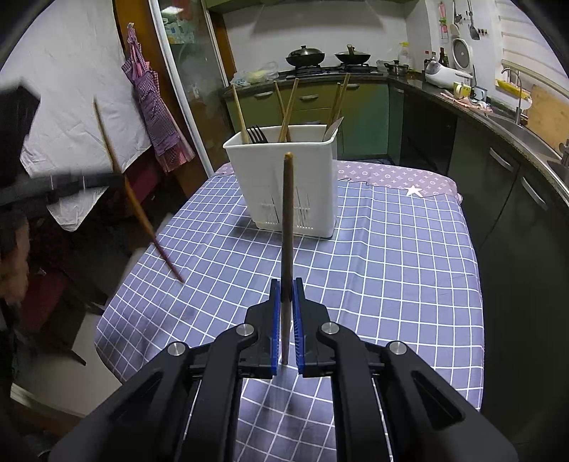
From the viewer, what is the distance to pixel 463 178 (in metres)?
0.69

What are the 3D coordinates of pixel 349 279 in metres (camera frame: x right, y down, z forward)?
(0.090, 0.060, 0.279)

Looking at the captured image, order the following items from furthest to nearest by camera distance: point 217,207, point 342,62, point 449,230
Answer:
1. point 342,62
2. point 217,207
3. point 449,230

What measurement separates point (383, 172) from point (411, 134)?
1.06m

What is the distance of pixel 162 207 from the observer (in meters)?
1.76

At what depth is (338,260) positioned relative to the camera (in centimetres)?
30.4

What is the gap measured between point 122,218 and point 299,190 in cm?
146.1

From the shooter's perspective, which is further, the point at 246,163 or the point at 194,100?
the point at 194,100

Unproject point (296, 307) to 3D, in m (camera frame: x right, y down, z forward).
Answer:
(0.006, 0.033, 0.094)

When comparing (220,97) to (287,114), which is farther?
(220,97)

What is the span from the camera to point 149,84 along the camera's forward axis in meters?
0.83

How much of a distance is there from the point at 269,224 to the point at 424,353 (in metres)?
0.30

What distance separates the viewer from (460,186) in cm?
72.4

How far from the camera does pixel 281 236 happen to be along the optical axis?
1.178 ft

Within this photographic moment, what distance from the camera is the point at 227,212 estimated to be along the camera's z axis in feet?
1.43

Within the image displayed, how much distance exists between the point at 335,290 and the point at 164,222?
6.027 ft

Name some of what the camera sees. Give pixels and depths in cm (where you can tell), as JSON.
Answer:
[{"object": "white slotted utensil holder", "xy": [259, 172], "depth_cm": 28.1}, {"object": "black fork", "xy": [256, 134], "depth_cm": 30.3}, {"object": "purple apron", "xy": [153, 106], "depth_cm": 92.0}, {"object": "lighter wooden chopstick", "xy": [287, 213]}, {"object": "spoon", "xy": [332, 128], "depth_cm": 24.6}, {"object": "checked tablecloth", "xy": [391, 269], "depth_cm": 27.6}]

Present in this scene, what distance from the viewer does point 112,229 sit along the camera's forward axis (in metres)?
1.39
